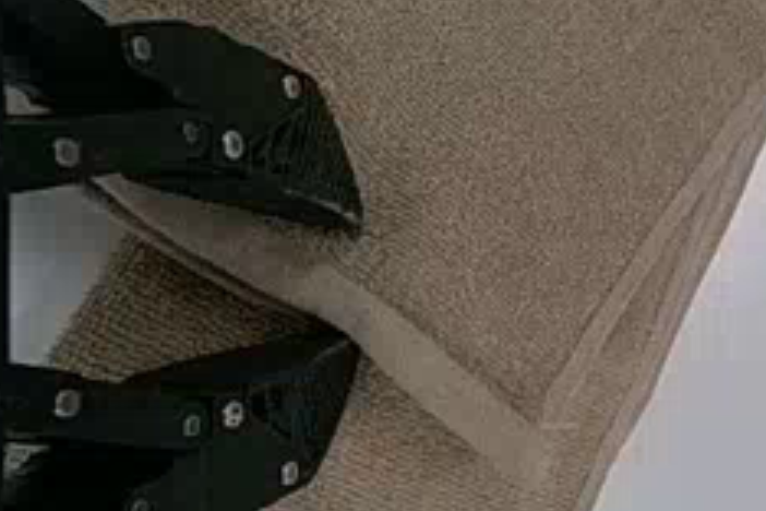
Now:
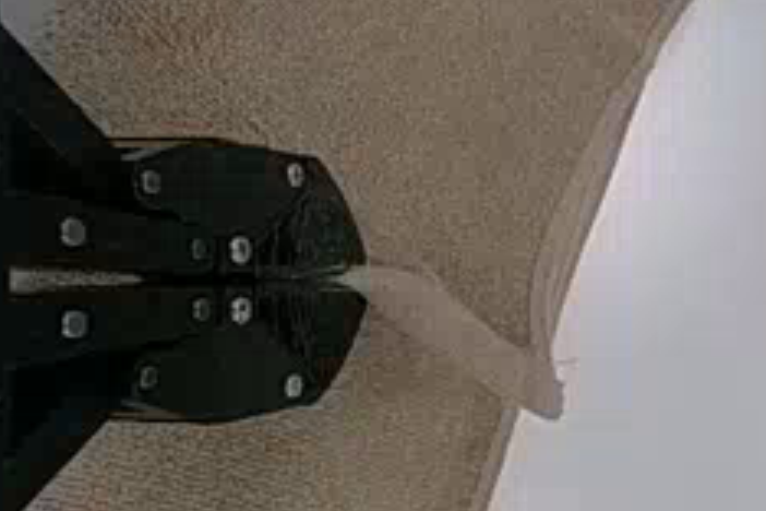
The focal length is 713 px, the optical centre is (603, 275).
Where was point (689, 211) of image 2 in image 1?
out of view
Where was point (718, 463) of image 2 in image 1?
out of view
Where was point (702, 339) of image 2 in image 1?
out of view
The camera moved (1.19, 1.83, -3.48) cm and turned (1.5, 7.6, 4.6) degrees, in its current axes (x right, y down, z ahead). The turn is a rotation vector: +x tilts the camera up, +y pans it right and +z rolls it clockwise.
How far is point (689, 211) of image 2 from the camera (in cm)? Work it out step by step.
Match in image 1: out of view, so can't triangulate
Depth by eye ≈ 37.7 cm
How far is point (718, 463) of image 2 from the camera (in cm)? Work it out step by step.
Match in image 1: out of view, so can't triangulate
Depth by eye ≈ 38.4 cm
